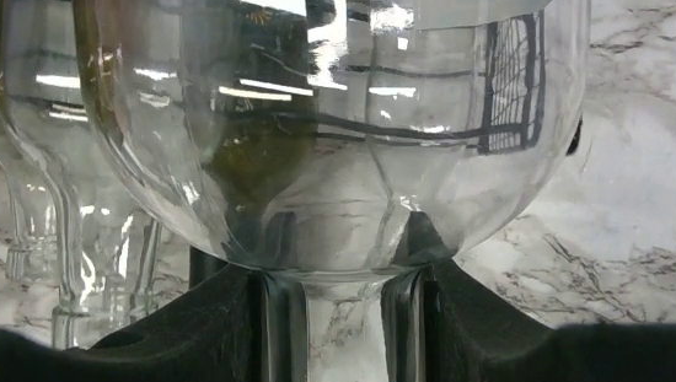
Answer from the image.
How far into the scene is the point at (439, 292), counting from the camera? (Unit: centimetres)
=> 9.4
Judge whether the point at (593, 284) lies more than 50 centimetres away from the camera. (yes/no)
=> No
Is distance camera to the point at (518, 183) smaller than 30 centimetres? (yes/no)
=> Yes
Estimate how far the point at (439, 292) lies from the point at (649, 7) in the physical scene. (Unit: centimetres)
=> 26.6
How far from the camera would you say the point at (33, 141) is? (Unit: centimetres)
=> 15.9
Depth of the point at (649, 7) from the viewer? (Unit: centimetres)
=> 27.7
